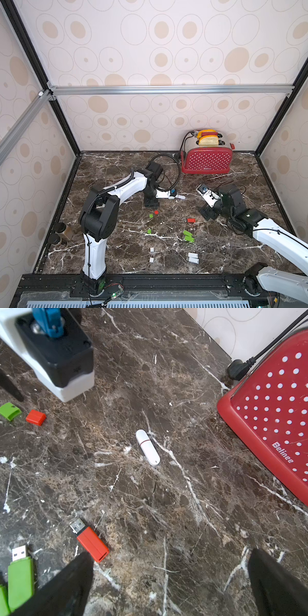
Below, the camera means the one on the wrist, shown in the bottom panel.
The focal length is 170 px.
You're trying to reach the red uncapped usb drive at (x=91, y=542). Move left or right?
left
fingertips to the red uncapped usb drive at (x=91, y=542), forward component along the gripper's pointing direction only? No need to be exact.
8 centimeters
